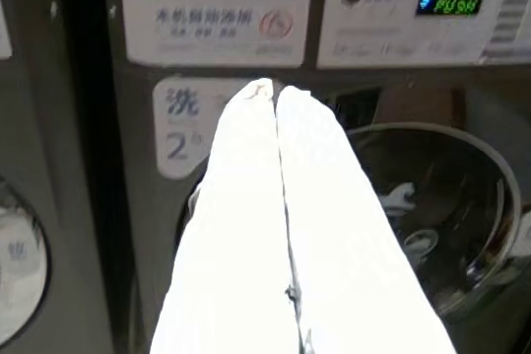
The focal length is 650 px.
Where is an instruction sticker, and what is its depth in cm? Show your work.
Position in the image: (203, 21)
Endpoints: (123, 17), (307, 22)
Span in the image = sqrt((307 - 123)^2 + (22 - 17)^2) = 184 px
True span ≈ 19.7 cm
Distance from the camera = focal length * true span / span in the image = 650 * 19.7 / 184 = 69.6 cm
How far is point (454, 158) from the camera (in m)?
0.86
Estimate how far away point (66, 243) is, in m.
0.94
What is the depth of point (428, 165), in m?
0.86
